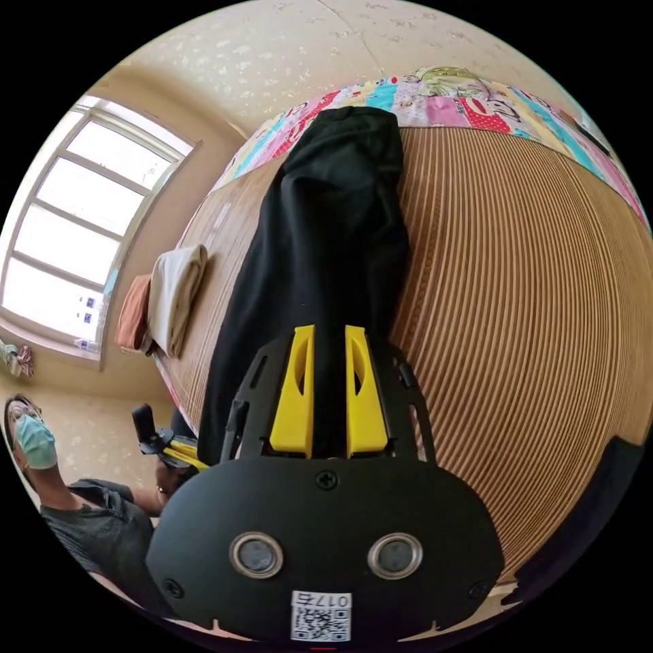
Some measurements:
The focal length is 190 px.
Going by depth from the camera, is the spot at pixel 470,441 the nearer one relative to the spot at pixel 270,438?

No

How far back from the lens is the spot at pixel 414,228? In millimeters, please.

The spot at pixel 414,228 sits about 207mm away.

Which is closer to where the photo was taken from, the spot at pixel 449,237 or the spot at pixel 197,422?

The spot at pixel 449,237 is closest.

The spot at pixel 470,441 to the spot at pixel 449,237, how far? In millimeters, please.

Around 226mm, point to point.

